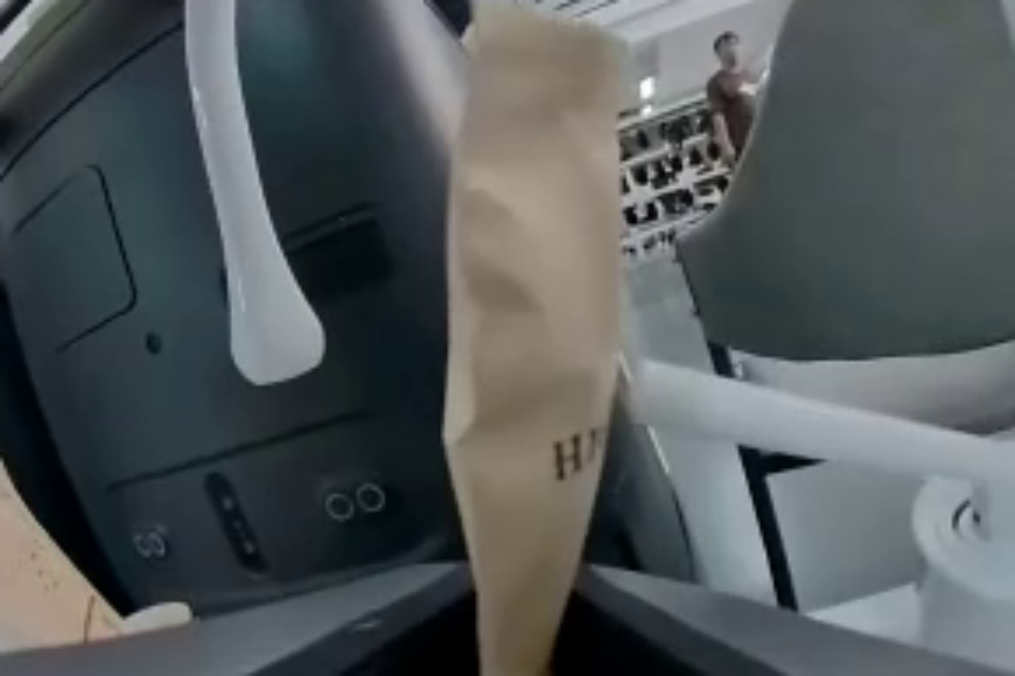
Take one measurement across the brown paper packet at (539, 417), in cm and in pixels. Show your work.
Physical span ≈ 2.5 cm
Opposite edges: (444, 416), (605, 419)
Span in pixels = √((605 − 444)² + (419 − 416)²) = 161 px
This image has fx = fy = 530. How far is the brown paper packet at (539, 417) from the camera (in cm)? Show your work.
Distance from the camera = focal length × physical span / span in pixels = 530 × 2.5 / 161 = 8.2 cm
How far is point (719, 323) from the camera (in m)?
0.459
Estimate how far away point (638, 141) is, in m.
5.775
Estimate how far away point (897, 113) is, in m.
0.251
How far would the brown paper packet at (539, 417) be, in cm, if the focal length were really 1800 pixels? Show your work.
Distance from the camera = focal length × physical span / span in pixels = 1800 × 2.5 / 161 = 28.0 cm
